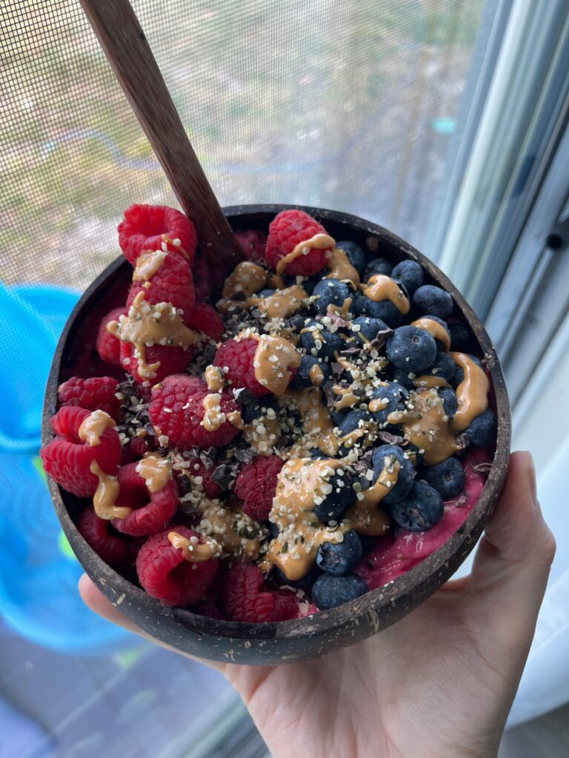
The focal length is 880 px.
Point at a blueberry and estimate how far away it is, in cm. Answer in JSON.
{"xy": [403, 471], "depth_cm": 24.7}
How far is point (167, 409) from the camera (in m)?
0.25
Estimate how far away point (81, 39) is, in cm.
27.3
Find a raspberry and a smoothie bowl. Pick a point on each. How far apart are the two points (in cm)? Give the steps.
Raspberry: pixel (78, 453), depth ≈ 24.3 cm
Smoothie bowl: pixel (273, 433), depth ≈ 26.2 cm
Gap in the image plane ≈ 5.4 cm
Depth gap = 26.2 − 24.3 = 1.9 cm
Straight-line distance = √(gap in the image plane² + depth gap²) = √(5.4² + 1.9²) = 5.7 cm
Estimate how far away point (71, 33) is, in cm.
26.9
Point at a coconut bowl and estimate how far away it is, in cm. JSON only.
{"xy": [323, 622], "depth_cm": 23.4}
